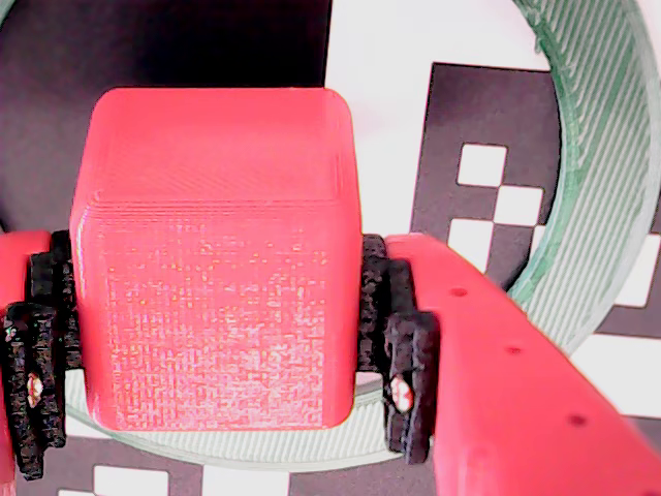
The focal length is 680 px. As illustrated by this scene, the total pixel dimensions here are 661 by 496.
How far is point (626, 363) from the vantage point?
0.267 feet

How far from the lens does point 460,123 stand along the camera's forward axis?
0.241ft

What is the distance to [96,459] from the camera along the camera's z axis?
8.8 centimetres

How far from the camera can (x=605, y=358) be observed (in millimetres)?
81
